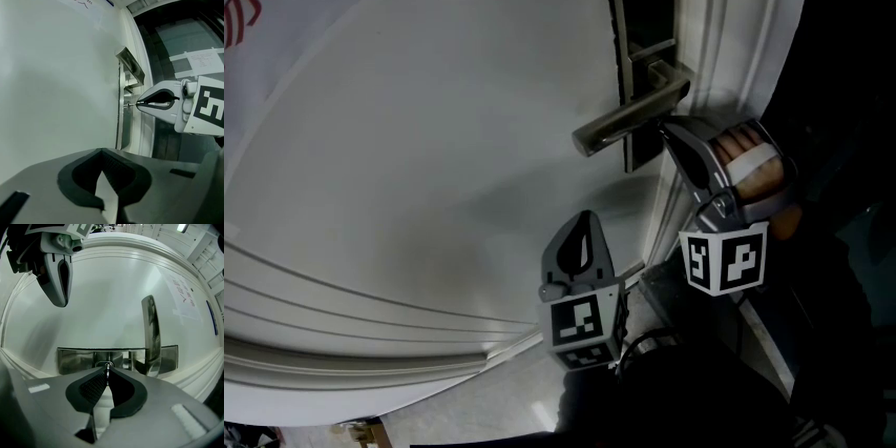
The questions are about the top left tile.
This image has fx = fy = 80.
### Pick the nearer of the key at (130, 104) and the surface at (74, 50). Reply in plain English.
The surface at (74, 50) is closer.

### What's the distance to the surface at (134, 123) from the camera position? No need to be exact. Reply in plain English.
It's roughly 245 mm from the lens.

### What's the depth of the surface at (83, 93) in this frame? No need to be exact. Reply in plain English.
The camera is 127 mm from the surface at (83, 93).

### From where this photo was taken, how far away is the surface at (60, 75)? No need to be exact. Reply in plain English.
94 mm.

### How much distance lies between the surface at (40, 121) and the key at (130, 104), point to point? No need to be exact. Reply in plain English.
Close to 216 mm.

